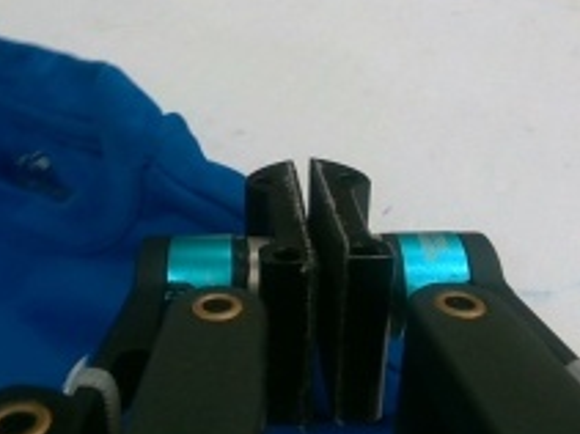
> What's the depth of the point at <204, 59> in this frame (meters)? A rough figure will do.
The camera is 0.30 meters from the point at <204, 59>.
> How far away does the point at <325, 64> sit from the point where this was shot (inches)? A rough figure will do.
Roughly 12 inches.
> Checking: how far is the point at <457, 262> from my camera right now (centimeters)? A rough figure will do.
About 9 centimeters.
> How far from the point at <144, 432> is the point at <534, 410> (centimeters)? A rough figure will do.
~4 centimeters
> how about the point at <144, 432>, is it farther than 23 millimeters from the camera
Yes.
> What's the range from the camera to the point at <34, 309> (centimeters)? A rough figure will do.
Maybe 20 centimeters.
